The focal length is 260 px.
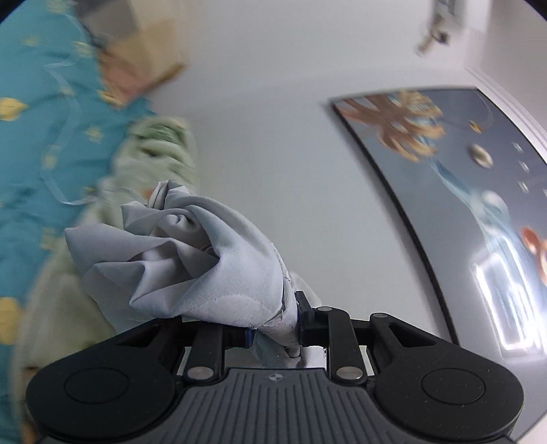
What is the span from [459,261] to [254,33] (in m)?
1.24

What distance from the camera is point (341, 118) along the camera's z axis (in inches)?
37.49

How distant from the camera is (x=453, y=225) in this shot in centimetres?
65.7

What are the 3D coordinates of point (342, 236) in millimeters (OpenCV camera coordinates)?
(195, -4, 728)

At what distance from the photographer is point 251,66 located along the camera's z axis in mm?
1056

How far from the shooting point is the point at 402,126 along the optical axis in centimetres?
86.9

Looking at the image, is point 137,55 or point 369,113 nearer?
point 137,55

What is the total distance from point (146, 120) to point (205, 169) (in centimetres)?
32.6

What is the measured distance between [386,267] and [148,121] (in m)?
0.87

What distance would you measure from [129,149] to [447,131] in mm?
1186

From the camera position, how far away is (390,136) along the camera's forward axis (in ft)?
2.80

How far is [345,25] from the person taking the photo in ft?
3.01

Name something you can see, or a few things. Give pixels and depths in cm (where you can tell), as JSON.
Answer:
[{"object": "checked pillow", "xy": [137, 57], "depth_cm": 63.0}, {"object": "bunched light grey garment", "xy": [191, 260]}, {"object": "pale green blanket", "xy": [160, 143], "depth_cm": 65.0}]

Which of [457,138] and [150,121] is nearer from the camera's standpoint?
[150,121]

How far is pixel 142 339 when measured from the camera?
0.08m

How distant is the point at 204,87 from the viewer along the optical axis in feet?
3.57

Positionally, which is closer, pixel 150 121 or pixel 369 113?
pixel 150 121

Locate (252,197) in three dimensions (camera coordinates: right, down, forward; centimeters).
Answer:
(-8.0, -13.6, 85.7)
